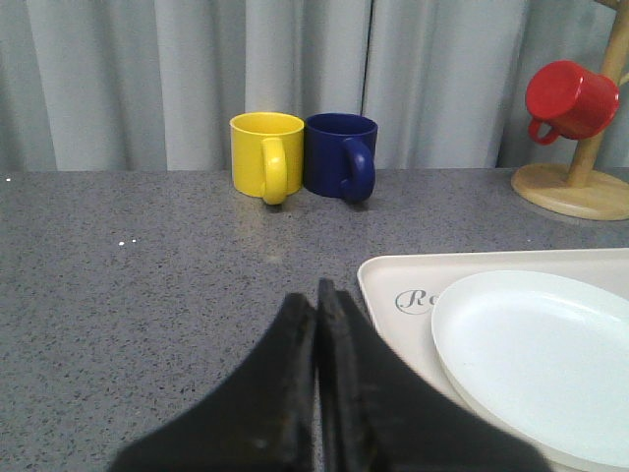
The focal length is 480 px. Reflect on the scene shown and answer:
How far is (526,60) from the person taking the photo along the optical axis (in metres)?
0.65

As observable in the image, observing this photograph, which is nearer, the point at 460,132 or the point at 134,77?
the point at 134,77

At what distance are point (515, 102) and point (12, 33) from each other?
0.65 m

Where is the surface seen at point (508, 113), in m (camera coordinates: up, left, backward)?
(0.140, -0.269, -0.676)

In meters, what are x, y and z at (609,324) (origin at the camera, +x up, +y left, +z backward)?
(-0.087, -0.232, -0.383)

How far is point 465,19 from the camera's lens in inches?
23.70

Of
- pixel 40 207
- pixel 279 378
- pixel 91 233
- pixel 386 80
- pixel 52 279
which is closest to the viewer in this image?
pixel 279 378

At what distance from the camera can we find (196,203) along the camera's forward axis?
56.2 centimetres

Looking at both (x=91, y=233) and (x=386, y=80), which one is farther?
(x=386, y=80)

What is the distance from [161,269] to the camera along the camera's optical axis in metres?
0.44

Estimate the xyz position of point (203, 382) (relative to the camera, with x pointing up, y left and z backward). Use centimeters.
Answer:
(-11.3, 7.5, -32.5)

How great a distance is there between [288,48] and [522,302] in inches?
15.60

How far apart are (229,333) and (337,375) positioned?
0.29 m

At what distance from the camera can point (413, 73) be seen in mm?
629

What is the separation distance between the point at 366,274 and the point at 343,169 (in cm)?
17.0

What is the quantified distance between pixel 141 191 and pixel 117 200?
0.106 feet

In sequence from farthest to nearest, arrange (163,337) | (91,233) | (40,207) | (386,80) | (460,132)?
(460,132) → (386,80) → (40,207) → (91,233) → (163,337)

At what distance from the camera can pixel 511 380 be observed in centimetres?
33.6

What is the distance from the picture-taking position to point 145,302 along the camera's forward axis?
398mm

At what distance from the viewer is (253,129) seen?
2.005ft

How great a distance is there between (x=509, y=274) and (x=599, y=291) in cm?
6.8

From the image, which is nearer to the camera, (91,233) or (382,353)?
(382,353)

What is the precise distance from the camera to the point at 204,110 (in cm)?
61.8
